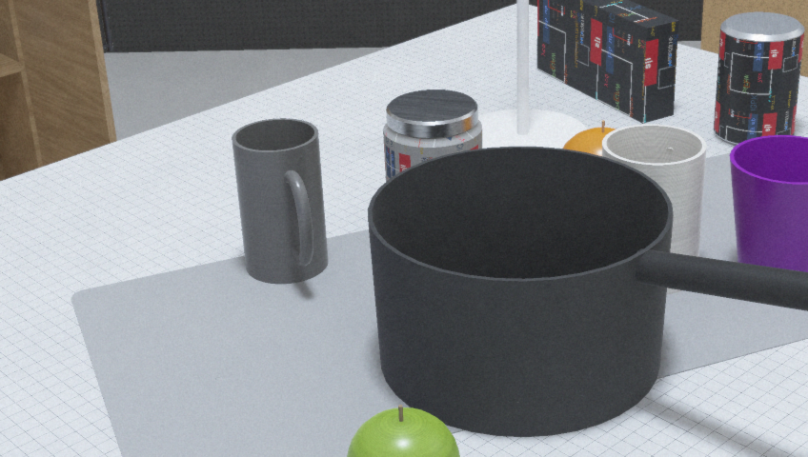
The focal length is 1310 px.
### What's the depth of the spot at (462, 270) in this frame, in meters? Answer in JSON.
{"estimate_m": 0.985}

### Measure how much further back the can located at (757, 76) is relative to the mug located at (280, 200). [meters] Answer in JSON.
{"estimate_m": 0.190}

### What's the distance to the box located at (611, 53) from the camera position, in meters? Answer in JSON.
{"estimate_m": 1.293}

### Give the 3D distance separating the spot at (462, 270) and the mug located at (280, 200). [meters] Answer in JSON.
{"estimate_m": 0.147}

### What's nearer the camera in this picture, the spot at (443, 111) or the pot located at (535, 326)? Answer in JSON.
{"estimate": "pot located at (535, 326)"}

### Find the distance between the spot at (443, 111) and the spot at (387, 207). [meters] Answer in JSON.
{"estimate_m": 0.179}

